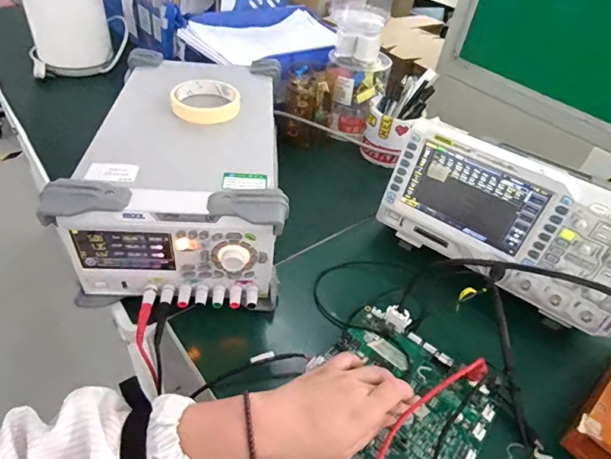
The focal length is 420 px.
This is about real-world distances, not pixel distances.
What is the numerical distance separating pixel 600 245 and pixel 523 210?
85 mm

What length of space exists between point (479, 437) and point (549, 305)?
190mm

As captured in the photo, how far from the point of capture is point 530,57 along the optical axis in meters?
1.48

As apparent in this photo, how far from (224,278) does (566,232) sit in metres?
0.40

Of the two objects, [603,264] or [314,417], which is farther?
[603,264]

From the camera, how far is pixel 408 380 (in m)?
0.46

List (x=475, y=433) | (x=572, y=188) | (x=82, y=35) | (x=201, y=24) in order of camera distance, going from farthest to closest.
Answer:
1. (x=82, y=35)
2. (x=201, y=24)
3. (x=572, y=188)
4. (x=475, y=433)

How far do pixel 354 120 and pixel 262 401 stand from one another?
61.4 cm

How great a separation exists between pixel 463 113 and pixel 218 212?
1.35 meters

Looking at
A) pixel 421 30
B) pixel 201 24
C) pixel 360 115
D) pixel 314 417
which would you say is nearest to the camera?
pixel 314 417

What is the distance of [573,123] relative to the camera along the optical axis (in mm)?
1273

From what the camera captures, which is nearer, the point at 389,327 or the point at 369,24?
the point at 389,327

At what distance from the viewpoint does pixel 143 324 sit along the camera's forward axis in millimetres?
451

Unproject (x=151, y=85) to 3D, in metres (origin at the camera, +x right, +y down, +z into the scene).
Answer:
(-0.232, -0.215, 0.623)

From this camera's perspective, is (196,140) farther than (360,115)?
No

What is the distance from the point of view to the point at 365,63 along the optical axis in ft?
2.54

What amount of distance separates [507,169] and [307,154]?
394mm

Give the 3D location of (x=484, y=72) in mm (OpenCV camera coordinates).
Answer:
(607, -533, 1431)

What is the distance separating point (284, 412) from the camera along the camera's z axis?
34.8 cm

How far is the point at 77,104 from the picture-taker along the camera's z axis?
3.433ft

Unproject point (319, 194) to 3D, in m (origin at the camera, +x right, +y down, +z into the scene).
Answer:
(0.027, -0.068, 0.822)

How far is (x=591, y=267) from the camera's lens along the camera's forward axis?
47.4cm

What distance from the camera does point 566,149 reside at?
128.4 cm
